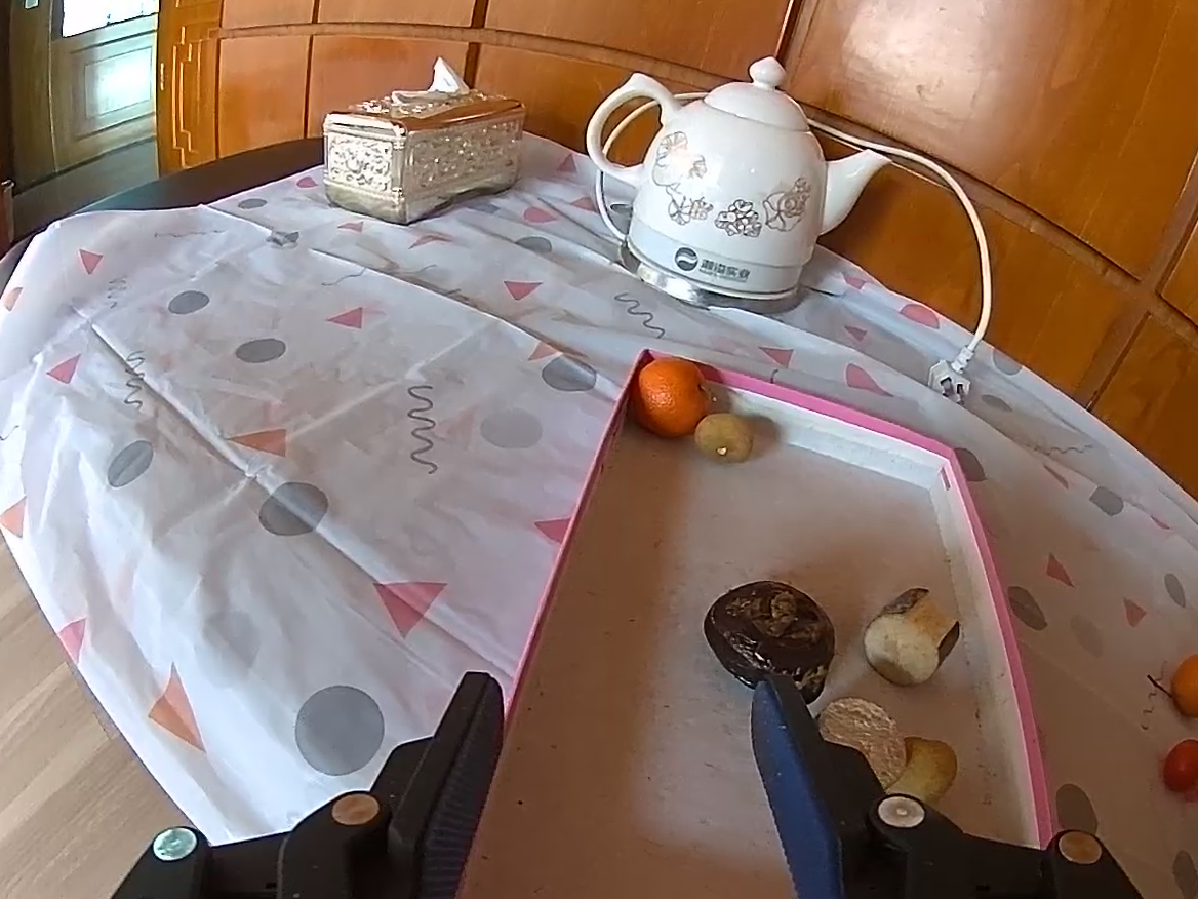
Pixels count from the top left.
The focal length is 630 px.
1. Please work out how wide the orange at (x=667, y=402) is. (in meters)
0.036
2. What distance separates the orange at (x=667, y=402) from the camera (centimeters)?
29.1
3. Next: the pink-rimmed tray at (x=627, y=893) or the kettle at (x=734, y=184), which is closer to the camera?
pink-rimmed tray
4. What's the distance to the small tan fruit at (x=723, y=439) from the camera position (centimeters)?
29.1
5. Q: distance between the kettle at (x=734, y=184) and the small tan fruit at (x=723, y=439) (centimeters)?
21.8
